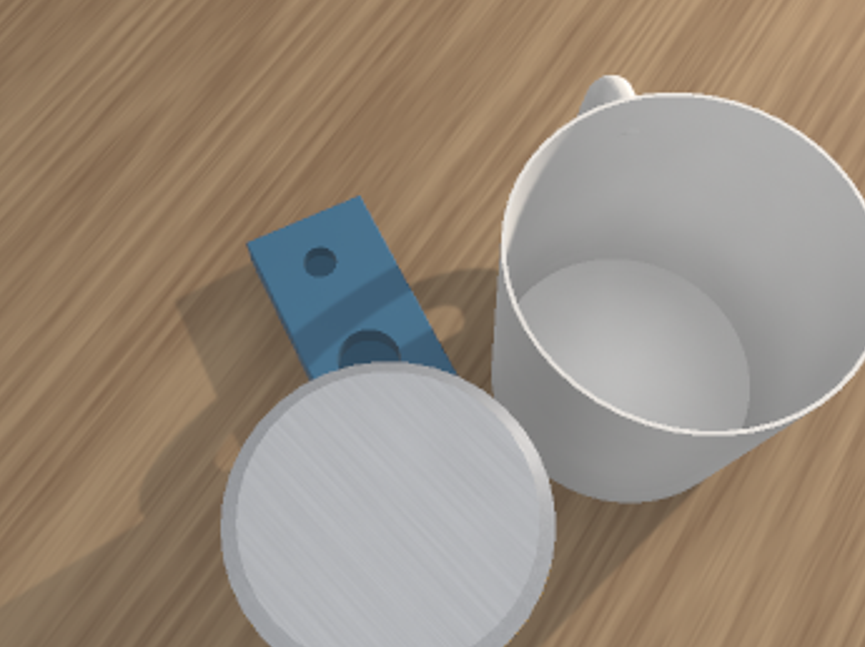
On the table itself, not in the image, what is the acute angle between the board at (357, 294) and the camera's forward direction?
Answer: 31 deg
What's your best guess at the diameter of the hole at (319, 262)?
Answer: 1 centimetre
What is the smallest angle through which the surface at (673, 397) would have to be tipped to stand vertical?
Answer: 90 deg
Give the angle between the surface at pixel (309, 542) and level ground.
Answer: 0 deg
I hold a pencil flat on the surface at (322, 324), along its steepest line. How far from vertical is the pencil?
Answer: 90 deg
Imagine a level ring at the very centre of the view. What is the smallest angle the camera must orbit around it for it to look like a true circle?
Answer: 24 deg
